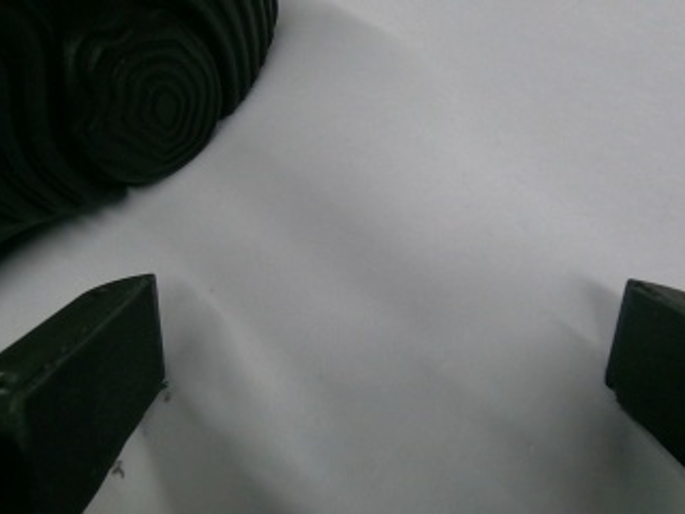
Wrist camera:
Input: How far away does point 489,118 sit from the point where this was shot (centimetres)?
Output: The depth is 13.4 cm.
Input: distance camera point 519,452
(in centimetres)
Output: 10.1 cm, roughly.
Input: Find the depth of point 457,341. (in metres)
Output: Estimated at 0.111 m.
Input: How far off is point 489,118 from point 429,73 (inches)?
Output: Approximately 1.0 in.
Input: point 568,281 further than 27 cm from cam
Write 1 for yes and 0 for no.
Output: 0
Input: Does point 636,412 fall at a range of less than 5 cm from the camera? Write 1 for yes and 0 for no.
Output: 0
